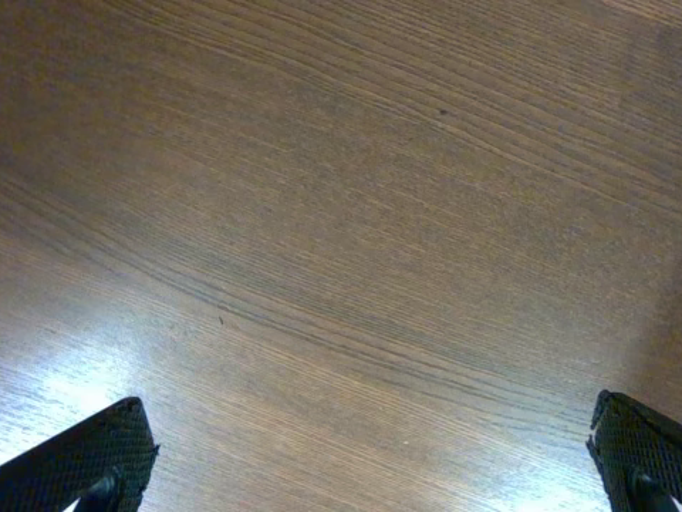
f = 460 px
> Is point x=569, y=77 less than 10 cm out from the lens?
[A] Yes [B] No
B
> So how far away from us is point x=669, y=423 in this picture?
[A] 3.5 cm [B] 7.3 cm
B
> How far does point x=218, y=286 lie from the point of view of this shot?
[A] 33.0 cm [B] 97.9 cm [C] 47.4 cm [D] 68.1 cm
A
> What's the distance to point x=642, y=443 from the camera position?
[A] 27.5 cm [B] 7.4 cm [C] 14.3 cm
B
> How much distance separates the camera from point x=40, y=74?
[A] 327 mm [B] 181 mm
A
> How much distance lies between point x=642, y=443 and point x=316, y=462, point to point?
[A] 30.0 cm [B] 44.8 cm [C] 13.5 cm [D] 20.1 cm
A
